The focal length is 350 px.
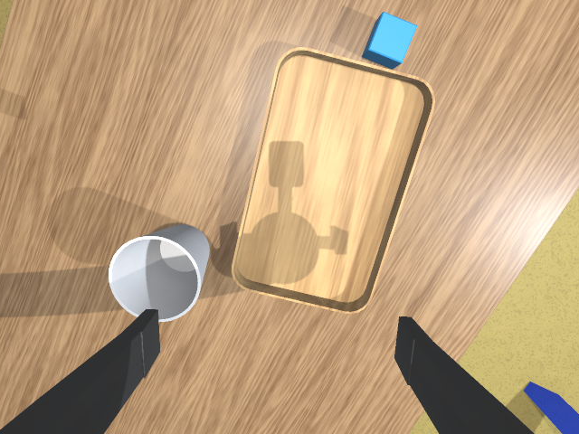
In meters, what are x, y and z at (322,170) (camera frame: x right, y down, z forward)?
(0.038, -0.054, 0.413)

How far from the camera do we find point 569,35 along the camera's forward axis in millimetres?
381

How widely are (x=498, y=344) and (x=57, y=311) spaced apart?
162.7cm

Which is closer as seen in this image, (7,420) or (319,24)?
(319,24)

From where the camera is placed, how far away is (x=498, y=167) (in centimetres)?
41.4

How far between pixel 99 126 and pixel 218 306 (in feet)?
0.851

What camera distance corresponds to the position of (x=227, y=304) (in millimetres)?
457

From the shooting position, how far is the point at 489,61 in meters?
0.388

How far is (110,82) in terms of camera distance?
0.396 meters

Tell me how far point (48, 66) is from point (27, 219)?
18.3 centimetres

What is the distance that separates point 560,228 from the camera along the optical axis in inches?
54.27

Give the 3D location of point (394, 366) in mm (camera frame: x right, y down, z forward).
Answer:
(141, 201, 476)

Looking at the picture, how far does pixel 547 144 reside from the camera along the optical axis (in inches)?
16.04

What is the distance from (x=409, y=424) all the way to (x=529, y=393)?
55.16 inches

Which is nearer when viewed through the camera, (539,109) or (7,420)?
(539,109)

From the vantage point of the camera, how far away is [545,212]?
16.75 inches
